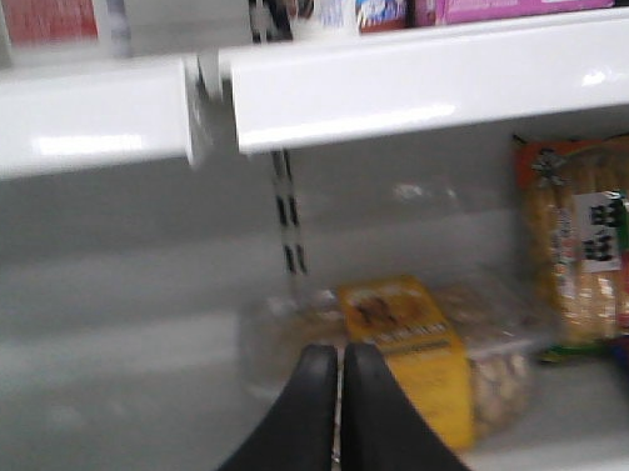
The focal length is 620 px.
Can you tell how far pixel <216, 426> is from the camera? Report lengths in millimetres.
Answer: 542 millimetres
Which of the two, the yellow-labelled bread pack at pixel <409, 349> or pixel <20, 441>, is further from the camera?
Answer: pixel <20, 441>
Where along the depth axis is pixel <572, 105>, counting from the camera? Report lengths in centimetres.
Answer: 20.4 centimetres
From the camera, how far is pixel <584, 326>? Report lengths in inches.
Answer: 21.2 inches
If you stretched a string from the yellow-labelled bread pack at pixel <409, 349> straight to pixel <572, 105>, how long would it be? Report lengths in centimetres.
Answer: 25.1 centimetres
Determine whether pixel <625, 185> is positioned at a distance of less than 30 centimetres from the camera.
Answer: no
